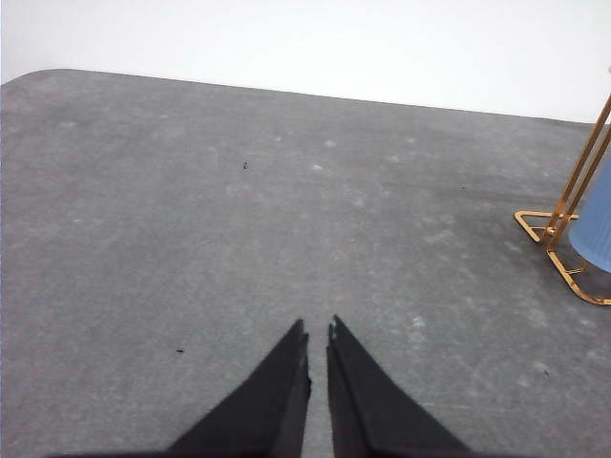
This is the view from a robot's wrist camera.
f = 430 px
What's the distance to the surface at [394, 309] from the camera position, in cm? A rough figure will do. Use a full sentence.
Along the camera's viewing axis, the surface at [394, 309] is 30 cm out.

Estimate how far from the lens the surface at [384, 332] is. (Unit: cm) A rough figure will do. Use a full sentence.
Measured from the camera, the surface at [384, 332] is 28 cm away.

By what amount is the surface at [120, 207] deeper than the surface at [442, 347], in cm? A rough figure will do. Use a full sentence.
From the viewpoint, the surface at [120, 207] is farther than the surface at [442, 347] by approximately 9 cm.

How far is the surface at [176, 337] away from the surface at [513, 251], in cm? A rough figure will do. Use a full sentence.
The distance from the surface at [176, 337] to the surface at [513, 251] is 28 cm.

